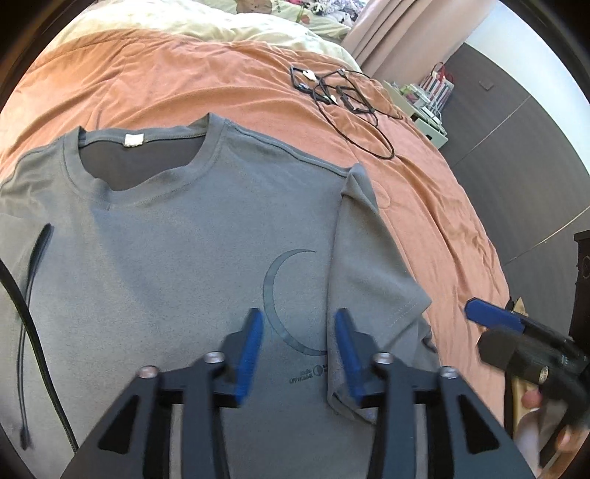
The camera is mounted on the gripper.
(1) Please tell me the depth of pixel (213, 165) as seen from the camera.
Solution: The z-distance from the camera to pixel (213, 165) is 19.3 centimetres.
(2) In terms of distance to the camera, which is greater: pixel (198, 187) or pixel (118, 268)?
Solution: Depth comparison of pixel (198, 187) and pixel (118, 268): the farther is pixel (198, 187).
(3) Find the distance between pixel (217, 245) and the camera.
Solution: The depth of pixel (217, 245) is 16.5 centimetres.
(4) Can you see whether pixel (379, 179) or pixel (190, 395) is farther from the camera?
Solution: Measured from the camera, the farther of pixel (379, 179) and pixel (190, 395) is pixel (379, 179).
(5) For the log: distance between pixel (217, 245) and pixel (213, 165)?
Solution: The direct distance between pixel (217, 245) and pixel (213, 165) works out to 8.5 centimetres.
